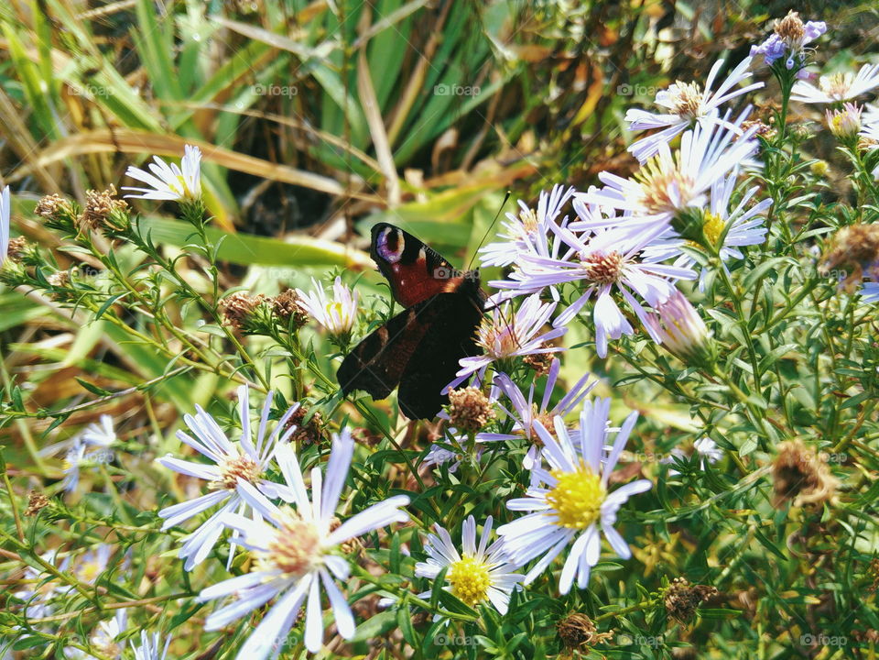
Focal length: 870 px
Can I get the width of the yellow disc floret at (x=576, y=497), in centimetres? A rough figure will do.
Around 1 cm, I'd say.
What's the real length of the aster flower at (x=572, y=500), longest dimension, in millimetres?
35 mm end to end.
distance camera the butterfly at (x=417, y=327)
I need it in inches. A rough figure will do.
7 in from the camera.
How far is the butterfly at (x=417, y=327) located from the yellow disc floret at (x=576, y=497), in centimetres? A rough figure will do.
Straight line: 5 cm.
